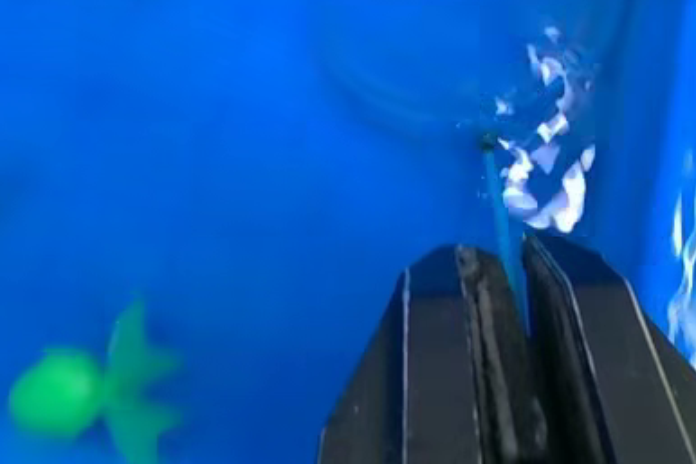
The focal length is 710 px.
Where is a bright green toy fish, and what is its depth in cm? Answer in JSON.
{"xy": [58, 398], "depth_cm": 13.3}
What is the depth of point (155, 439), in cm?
13.9
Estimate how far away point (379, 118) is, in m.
0.17
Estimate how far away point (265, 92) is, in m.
0.17
